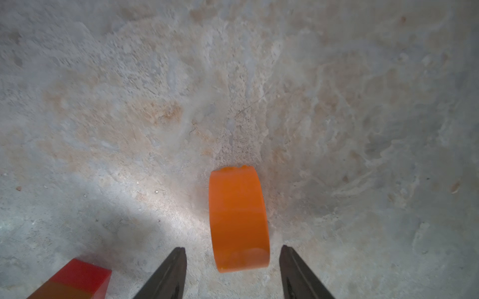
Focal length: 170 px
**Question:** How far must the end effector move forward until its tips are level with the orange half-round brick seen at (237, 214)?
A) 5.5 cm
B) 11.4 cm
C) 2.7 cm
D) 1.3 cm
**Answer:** D)

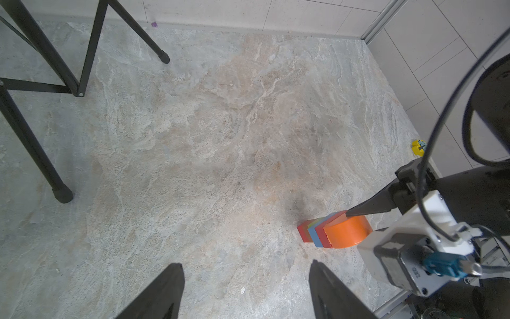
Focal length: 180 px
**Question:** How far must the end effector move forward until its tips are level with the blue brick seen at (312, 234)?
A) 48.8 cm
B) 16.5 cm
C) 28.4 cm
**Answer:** B)

